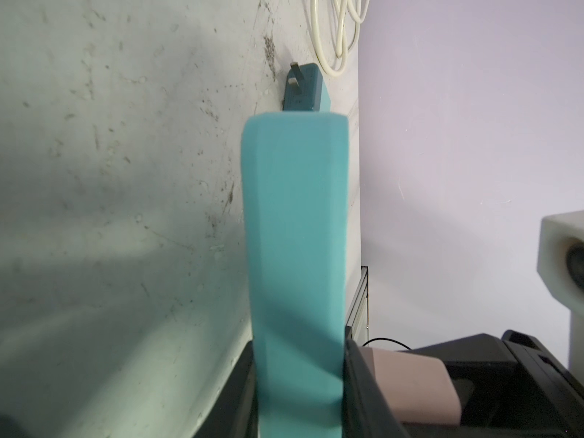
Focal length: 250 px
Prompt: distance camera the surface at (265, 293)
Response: 0.074 m

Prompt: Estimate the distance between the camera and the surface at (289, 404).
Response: 0.080 m

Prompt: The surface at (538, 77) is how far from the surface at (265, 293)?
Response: 0.633 m

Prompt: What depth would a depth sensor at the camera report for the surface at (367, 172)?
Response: 0.567 m

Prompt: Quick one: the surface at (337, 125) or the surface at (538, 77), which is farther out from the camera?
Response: the surface at (538, 77)

